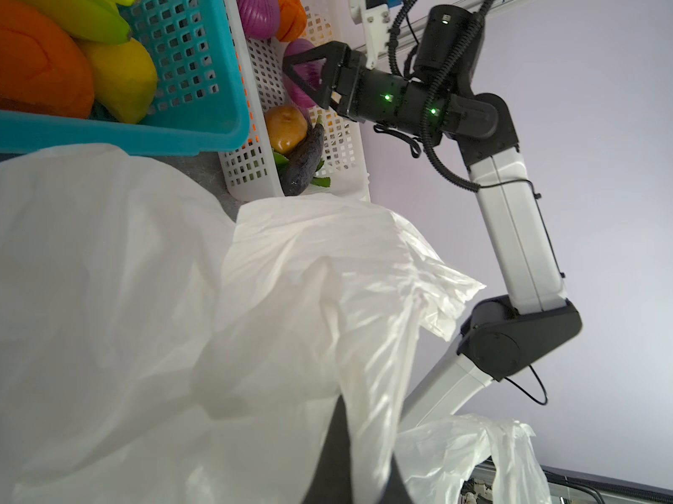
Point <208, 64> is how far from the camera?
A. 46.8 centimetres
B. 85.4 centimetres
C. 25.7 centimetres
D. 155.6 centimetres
C.

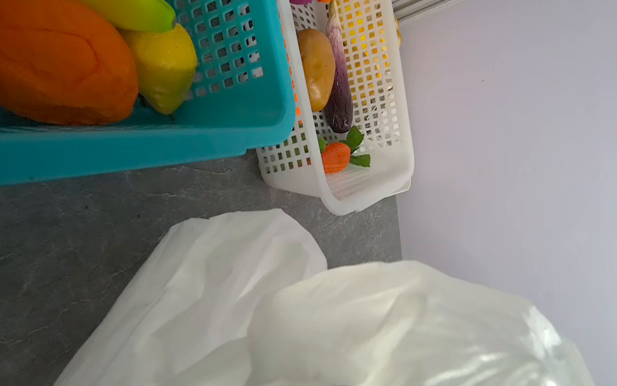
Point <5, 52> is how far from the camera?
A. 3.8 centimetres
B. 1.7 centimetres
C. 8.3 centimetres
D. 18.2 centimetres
D.

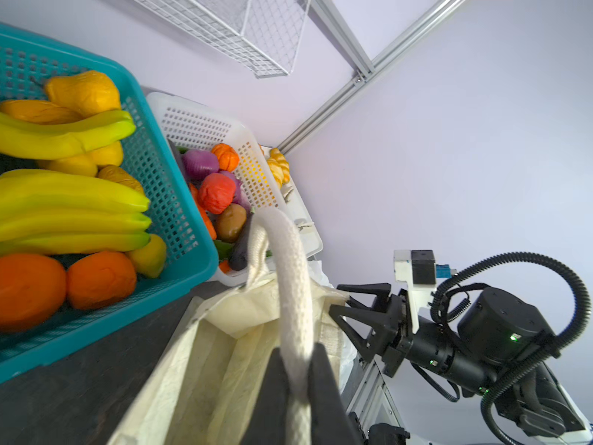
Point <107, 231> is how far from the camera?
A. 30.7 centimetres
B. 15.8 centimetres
A.

